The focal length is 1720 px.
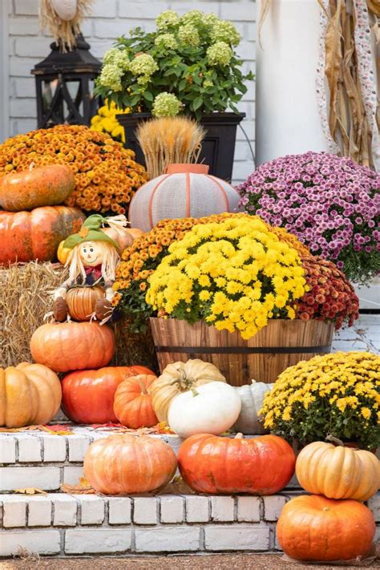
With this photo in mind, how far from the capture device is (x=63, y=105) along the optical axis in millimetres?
10815

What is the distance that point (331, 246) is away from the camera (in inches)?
321

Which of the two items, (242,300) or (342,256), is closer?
(242,300)

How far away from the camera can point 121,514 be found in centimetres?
566

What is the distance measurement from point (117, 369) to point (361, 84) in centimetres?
297

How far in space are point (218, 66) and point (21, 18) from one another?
2.61 meters

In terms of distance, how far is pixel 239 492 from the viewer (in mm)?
5915

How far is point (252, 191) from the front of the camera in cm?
855

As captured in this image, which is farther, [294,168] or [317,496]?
[294,168]

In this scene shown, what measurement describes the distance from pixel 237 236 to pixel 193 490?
4.99 feet

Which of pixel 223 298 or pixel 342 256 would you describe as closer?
pixel 223 298

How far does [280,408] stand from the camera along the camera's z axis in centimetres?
609

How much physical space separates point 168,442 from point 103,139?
3259mm

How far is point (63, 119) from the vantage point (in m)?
10.8

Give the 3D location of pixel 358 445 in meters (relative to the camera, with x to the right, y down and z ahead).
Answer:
(0.59, 0.56, 6.04)

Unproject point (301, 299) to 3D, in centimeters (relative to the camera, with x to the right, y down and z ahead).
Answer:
(46, 6, 710)

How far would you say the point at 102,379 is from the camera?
7.22 m

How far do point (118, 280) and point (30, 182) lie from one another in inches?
39.2

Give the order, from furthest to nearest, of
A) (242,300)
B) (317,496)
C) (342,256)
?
(342,256), (242,300), (317,496)

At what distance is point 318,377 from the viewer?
607cm

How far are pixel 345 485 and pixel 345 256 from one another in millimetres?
2840

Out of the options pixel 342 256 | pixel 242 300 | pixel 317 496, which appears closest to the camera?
pixel 317 496

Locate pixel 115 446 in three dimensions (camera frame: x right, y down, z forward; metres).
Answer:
(-0.25, 0.55, 5.81)
